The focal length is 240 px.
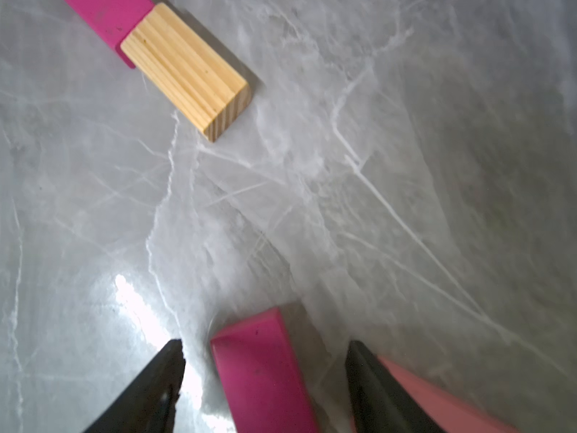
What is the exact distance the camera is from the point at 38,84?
12.0cm

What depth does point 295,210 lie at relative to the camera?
114 millimetres

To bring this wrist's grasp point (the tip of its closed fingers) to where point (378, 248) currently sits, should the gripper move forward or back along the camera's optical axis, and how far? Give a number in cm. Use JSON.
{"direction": "forward", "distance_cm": 1.8}

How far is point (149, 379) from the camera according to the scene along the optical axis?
2.70 inches

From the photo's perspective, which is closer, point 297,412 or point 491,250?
point 297,412

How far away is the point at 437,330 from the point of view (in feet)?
0.359

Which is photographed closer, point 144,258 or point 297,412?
point 297,412

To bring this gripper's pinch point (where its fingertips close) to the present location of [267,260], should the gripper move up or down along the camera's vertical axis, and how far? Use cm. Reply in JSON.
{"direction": "up", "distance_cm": 3.2}

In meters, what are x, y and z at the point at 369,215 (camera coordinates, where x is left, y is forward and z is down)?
(-0.036, 0.114, -0.001)

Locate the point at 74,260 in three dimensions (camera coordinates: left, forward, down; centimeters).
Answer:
(10.6, 11.0, 2.0)

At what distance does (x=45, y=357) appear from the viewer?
0.345 feet

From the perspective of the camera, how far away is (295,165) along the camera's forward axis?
0.382 ft

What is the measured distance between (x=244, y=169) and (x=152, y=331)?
0.271 ft

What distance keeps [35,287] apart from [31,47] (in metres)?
0.124

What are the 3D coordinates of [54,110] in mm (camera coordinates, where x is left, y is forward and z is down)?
(127, 119, -53)

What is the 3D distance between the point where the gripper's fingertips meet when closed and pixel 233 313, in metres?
0.024

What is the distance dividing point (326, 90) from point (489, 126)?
0.075m

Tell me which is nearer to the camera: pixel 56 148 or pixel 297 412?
pixel 297 412

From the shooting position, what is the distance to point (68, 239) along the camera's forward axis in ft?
0.365

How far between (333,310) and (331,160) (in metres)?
0.064

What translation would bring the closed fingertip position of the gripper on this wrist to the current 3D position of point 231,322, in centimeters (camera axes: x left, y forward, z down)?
(1.7, 1.4, -0.6)

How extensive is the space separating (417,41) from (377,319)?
4.86 inches

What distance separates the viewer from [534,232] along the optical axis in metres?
0.114

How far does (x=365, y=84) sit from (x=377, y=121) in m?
0.018

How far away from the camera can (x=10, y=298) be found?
0.108m
